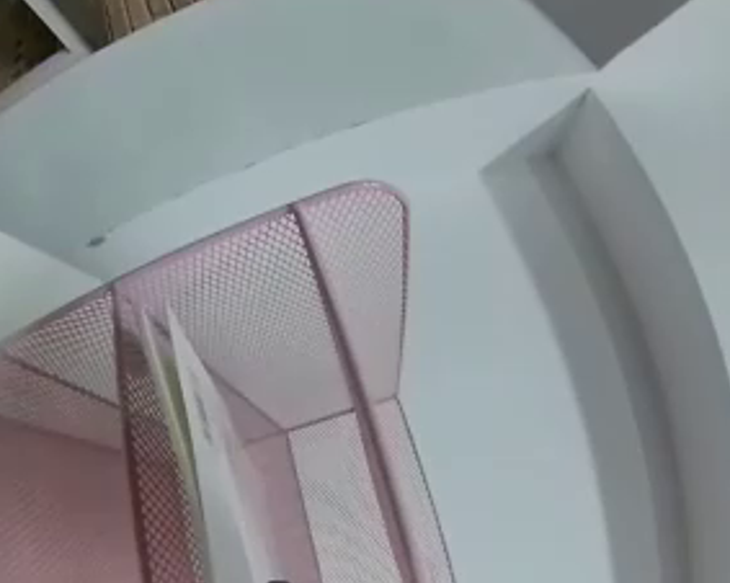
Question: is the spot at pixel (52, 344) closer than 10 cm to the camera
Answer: no

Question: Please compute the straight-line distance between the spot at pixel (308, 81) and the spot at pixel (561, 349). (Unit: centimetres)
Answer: About 53 cm apart.

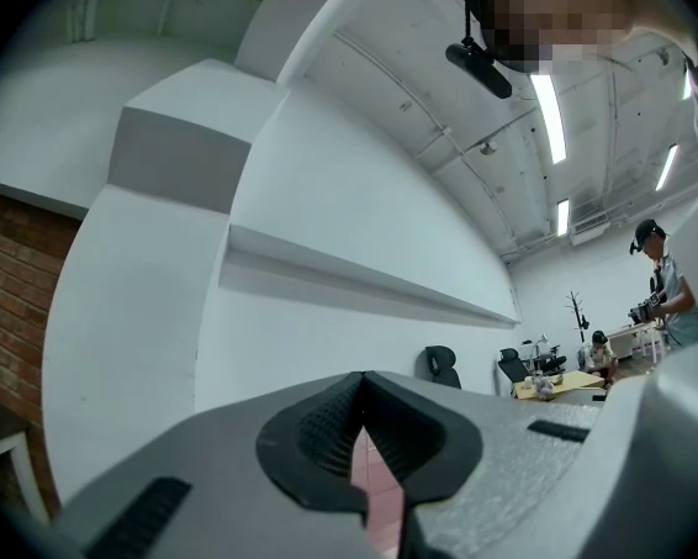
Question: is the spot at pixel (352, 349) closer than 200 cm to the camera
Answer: yes

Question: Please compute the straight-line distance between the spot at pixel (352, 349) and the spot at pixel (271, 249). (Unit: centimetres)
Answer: About 52 cm apart.

